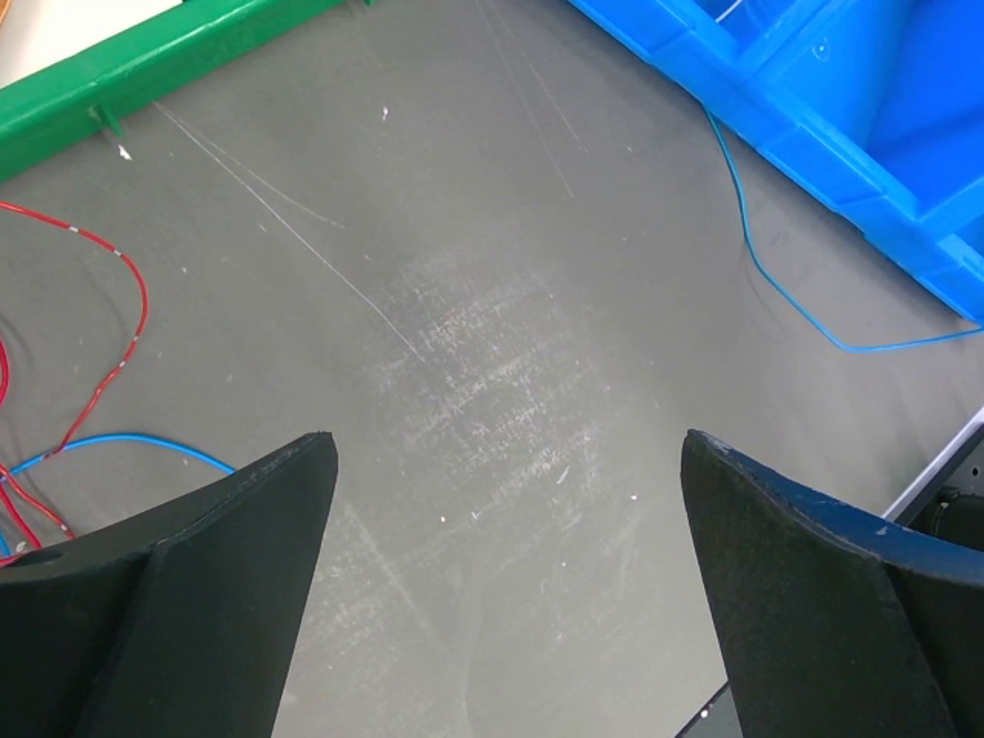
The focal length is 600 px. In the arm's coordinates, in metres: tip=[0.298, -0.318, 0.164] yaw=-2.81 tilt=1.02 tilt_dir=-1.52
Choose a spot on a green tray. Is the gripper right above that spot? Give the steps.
Green tray: at (77, 99)
Going straight down, the gripper lands at: (384, 435)
Error right in the picture ≈ -0.112 m
Error up in the picture ≈ 0.108 m
Picture right, in the arm's axes = (cos(yaw), sin(yaw)) = (cos(-2.81), sin(-2.81)) = (-0.946, -0.326)
Picture up, in the arm's axes = (-sin(yaw), cos(yaw)) = (0.326, -0.946)
Move = error right × picture right + error up × picture up = -0.112 × (-0.946, -0.326) + 0.108 × (0.326, -0.946) = (0.141, -0.066) m
Target = tip + move = (0.298, -0.318) + (0.141, -0.066) = (0.439, -0.384) m
Length of the move = √(0.141² + (-0.066)²) = 0.156 m
Lined up (within 0.02 m)? 0.156 ≥ 0.02, so no
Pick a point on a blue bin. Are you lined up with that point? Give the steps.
Blue bin: at (855, 93)
Going straight down, the gripper lands at: (384, 435)
Error right in the picture ≈ 0.321 m
Error up in the picture ≈ 0.231 m
Picture right, in the arm's axes = (cos(yaw), sin(yaw)) = (cos(-2.81), sin(-2.81)) = (-0.946, -0.326)
Picture up, in the arm's axes = (-sin(yaw), cos(yaw)) = (0.326, -0.946)
Move = error right × picture right + error up × picture up = 0.321 × (-0.946, -0.326) + 0.231 × (0.326, -0.946) = (-0.228, -0.323) m
Target = tip + move = (0.298, -0.318) + (-0.228, -0.323) = (0.070, -0.641) m
Length of the move = √((-0.228)² + (-0.323)²) = 0.395 m
Lined up (within 0.02 m)? 0.395 ≥ 0.02, so no
